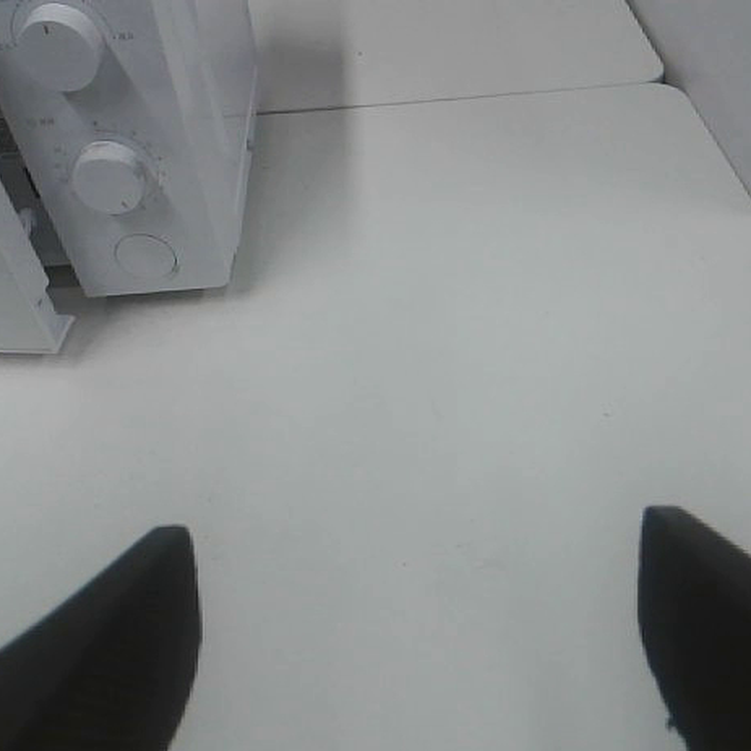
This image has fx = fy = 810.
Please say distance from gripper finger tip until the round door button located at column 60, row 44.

35.4cm

